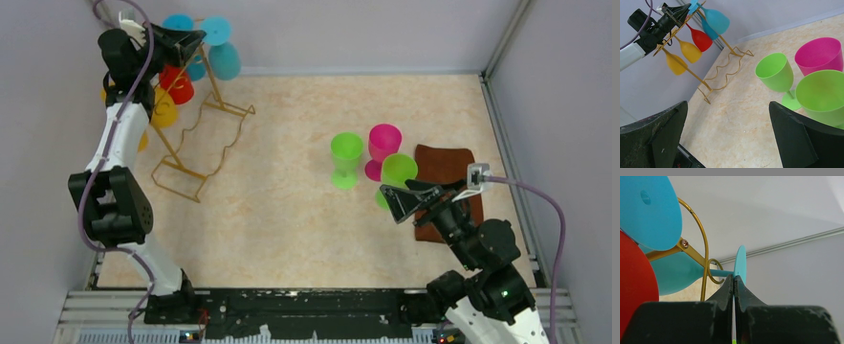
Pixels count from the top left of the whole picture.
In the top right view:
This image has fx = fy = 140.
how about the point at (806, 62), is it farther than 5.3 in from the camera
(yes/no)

Yes

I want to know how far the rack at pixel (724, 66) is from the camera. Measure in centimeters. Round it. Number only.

84

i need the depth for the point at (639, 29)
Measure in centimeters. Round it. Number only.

50

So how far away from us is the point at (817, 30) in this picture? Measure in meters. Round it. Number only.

0.54

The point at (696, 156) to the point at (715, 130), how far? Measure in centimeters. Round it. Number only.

12

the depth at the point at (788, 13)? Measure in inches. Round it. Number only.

25

